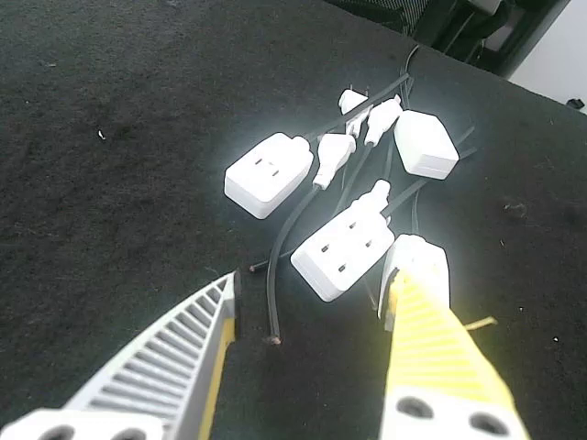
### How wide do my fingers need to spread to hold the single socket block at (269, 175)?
about 0.033 meters

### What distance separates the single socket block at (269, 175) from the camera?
about 0.224 meters

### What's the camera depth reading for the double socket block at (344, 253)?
about 0.196 meters

